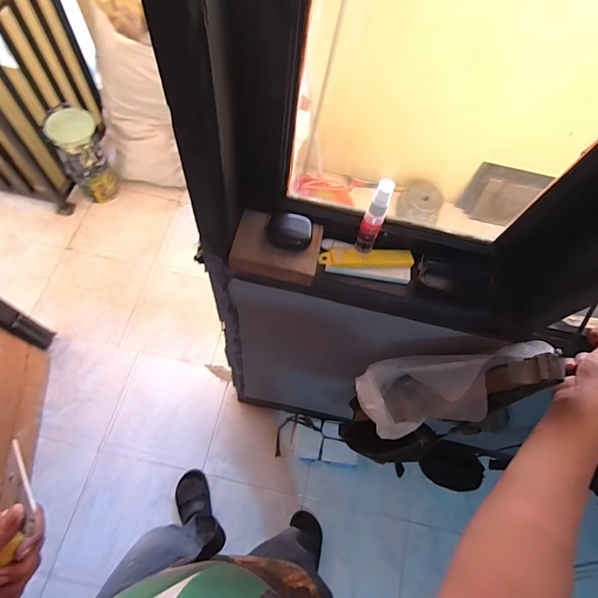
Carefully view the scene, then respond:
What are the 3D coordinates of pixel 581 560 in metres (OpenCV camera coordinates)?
(1.055, 0.976, 1.407)

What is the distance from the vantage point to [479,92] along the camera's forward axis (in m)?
1.712

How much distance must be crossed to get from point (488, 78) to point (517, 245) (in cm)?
161.0

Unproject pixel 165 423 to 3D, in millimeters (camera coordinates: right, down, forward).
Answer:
(-538, 501, 1515)

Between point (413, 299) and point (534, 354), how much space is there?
0.155 meters

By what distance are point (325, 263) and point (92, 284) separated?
161.9cm

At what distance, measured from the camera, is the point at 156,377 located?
62.80 inches

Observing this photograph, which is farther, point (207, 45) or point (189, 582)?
point (189, 582)

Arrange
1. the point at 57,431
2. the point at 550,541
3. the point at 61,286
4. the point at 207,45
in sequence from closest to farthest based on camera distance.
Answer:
the point at 207,45 < the point at 550,541 < the point at 57,431 < the point at 61,286

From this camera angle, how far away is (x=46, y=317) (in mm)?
1663

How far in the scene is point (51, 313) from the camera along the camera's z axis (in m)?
1.677

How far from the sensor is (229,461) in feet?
4.825

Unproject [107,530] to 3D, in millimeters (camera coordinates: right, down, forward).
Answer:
(-688, 833, 1355)

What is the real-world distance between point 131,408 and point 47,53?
1.531 m

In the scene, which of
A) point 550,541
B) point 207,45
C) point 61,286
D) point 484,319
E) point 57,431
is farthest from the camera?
point 61,286

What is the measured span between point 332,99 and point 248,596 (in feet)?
6.445

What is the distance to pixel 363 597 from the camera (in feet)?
4.501

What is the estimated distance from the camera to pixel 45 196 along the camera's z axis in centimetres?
186.3

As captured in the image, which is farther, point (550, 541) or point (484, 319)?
point (484, 319)

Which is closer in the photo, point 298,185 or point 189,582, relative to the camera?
point 189,582

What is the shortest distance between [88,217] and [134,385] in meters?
0.969

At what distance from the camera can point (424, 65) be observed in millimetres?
1725

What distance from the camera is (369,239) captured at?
473mm
